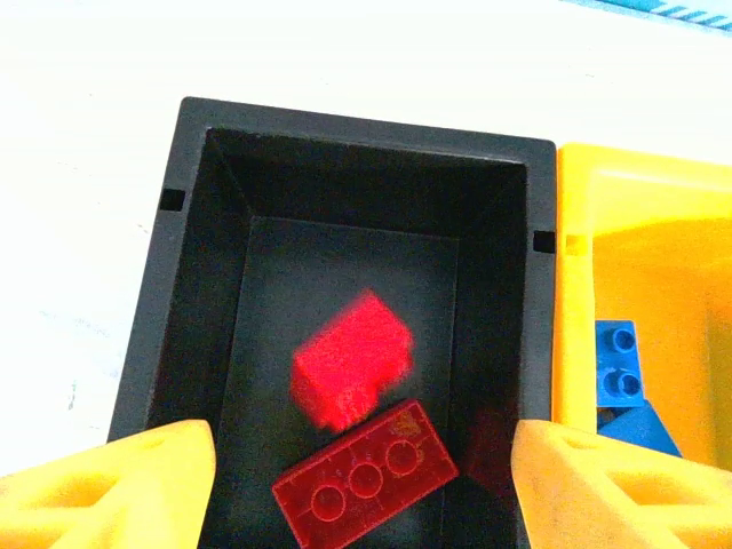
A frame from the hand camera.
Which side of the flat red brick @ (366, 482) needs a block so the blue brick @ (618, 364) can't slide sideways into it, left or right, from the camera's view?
Right

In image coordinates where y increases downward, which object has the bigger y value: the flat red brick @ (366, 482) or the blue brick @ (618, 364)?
The flat red brick

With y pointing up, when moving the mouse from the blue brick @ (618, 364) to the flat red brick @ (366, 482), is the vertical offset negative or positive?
Negative

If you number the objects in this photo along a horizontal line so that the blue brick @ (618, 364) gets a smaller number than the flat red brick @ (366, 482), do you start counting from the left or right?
Right

